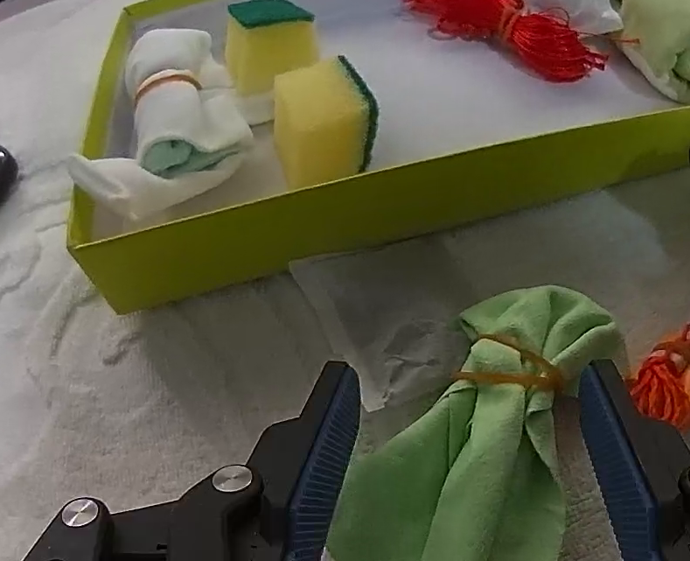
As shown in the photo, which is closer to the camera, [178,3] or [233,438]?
[233,438]

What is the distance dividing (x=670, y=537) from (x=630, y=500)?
1.2 cm

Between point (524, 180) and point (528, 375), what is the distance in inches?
2.49

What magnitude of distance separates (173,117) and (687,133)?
172 mm

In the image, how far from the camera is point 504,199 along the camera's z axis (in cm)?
15.8

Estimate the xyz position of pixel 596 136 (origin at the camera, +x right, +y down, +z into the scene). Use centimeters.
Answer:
(7.4, -4.2, 14.3)

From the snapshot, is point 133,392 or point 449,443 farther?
point 133,392

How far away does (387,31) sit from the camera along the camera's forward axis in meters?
0.228

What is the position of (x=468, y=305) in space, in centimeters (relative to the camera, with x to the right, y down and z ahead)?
(3.5, 0.7, 15.2)

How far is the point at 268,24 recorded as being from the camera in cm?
18.1

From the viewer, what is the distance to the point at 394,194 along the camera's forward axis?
14.5cm

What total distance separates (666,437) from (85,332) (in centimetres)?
16.9

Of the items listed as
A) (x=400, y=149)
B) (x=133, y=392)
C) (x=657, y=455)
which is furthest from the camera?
(x=400, y=149)

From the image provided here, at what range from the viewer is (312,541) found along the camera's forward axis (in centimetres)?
8.3

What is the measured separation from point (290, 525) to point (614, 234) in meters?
0.138

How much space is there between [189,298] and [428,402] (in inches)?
3.22

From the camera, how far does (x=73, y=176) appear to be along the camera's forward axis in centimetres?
14.7

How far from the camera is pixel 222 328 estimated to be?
0.162 m

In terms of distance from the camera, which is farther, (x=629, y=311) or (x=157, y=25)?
(x=157, y=25)

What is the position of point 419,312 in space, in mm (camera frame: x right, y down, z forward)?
(21, 9, 150)

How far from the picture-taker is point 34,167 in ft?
0.714

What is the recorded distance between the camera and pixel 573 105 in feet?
0.619

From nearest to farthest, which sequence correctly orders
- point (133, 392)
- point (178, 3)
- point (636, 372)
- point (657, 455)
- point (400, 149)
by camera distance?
1. point (657, 455)
2. point (636, 372)
3. point (133, 392)
4. point (400, 149)
5. point (178, 3)
